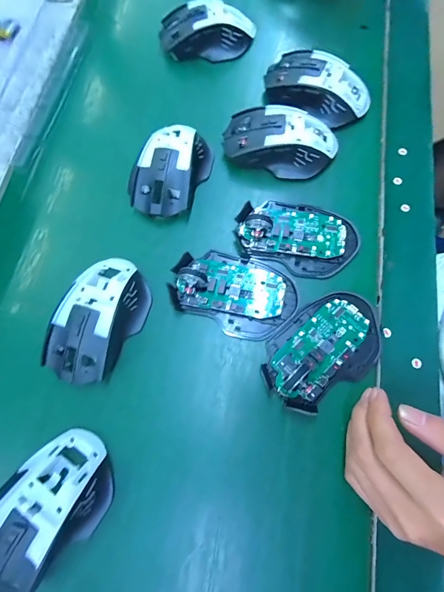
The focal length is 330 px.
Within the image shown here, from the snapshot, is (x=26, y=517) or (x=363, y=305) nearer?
(x=26, y=517)

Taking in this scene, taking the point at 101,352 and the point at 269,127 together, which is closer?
the point at 101,352

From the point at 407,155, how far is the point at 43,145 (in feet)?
1.322

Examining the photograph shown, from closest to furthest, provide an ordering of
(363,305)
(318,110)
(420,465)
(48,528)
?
(420,465) → (48,528) → (363,305) → (318,110)

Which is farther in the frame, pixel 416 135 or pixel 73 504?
pixel 416 135

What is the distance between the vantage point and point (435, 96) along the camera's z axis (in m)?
0.481

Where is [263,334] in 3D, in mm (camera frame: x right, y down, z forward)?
(38, 35, 297)

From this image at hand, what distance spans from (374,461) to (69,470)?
224 millimetres

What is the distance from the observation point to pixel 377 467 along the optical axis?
21.2 cm

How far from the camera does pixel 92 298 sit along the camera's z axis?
0.286 m

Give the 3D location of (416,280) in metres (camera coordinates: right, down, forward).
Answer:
(0.182, -0.015, 0.303)

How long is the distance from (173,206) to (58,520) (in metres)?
0.271

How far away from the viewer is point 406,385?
275mm

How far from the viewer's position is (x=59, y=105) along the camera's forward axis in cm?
39.4

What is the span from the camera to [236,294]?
298mm

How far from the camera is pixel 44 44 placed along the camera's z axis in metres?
0.425

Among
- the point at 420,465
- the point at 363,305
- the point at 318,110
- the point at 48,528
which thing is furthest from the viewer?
the point at 318,110

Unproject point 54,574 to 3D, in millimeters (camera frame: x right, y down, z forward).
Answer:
(-127, 212, 256)

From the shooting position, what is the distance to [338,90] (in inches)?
13.26

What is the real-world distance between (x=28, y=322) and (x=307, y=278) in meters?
0.297

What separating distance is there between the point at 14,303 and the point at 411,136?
0.465 meters

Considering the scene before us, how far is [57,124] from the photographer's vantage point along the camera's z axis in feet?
1.273

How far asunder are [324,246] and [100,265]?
0.217 meters
